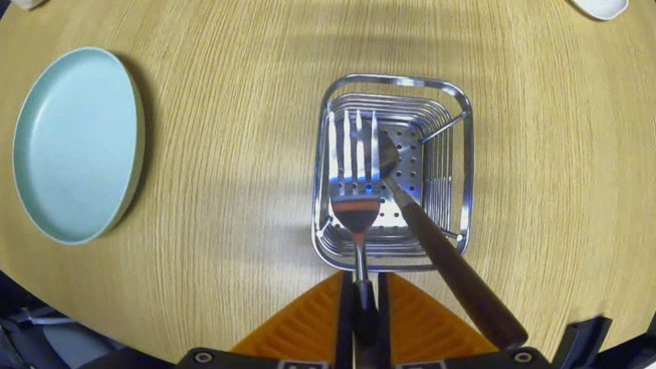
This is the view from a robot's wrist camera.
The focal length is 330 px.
- Guess how far the point at (x=107, y=239) is from the lens. (Unit: centimetres)
- Approx. 27.6 centimeters
- Guess how far the point at (x=436, y=91) is from the lens. (Unit: centimetres)
- Approx. 24.8 centimeters
- Guess how far the point at (x=527, y=228) is from the lens. (Unit: centimetres)
- Approx. 24.1 centimeters
- Guess how far the point at (x=534, y=301) is from the lens. (Unit: centimetres)
- Approx. 24.0 centimeters
- Guess how far the point at (x=139, y=166) is from the lens. (Unit: centimetres)
- Approx. 24.9 centimeters
- Guess how far the point at (x=430, y=158) is from the lens. (Unit: centimetres)
- Approx. 24.7 centimeters
